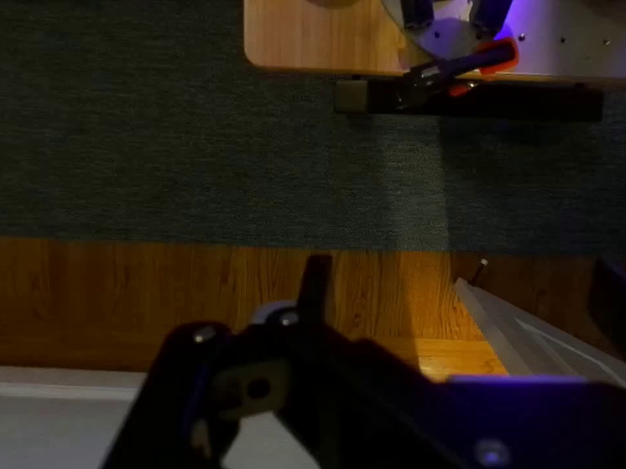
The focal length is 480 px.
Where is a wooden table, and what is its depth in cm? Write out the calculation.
Pixel: (327, 39)
Endpoints: (243, 37), (405, 37)
Apparent span = 405 - 243 = 162 px
Actual span: about 15.9 cm
Depth = focal length * actual span / apparent span = 480 * 15.9 / 162 = 47.1 cm
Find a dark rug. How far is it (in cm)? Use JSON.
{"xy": [183, 150], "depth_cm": 131.6}
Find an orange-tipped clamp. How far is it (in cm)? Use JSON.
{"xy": [456, 66], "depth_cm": 43.8}
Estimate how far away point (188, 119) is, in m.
1.30
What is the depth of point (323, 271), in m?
0.14
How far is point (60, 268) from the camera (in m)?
1.37
